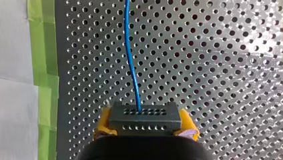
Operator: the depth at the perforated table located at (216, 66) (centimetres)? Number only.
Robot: 33.1
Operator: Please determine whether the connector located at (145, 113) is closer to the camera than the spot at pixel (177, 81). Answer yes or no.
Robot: Yes
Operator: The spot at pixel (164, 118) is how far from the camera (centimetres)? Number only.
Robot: 11.2
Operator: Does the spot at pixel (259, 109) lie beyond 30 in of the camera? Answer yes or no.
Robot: No
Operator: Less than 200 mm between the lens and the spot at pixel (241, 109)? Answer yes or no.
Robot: No
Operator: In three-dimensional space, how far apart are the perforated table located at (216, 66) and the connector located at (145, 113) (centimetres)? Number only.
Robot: 25.1
